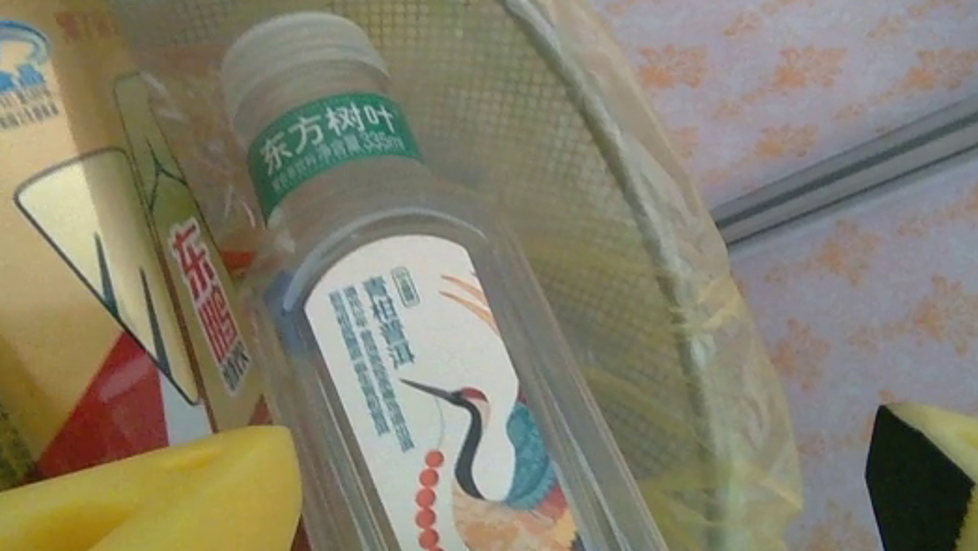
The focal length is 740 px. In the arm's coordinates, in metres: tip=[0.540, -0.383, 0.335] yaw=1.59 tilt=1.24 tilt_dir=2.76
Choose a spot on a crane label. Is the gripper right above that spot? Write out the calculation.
Crane label: at (420, 443)
Spot straight below the gripper: (371, 494)
Error right in the image ≈ 0.004 m
Error up in the image ≈ 0.008 m
Image right, in the arm's axes = (cos(yaw), sin(yaw)) = (cos(1.59), sin(1.59)) = (-0.019, 1.000)
Image up, in the arm's axes = (-sin(yaw), cos(yaw)) = (-1.000, -0.019)
Move = error right · image right + error up · image up = 0.004 · (-0.019, 1.000) + 0.008 · (-1.000, -0.019) = (-0.008, 0.004) m
Target = tip + move = (0.540, -0.383) + (-0.008, 0.004) = (0.532, -0.379) m
Length of the move = √((-0.008)² + 0.004²) = 0.009 m
Lined up (within 0.02 m)? 0.009 < 0.02, so yes
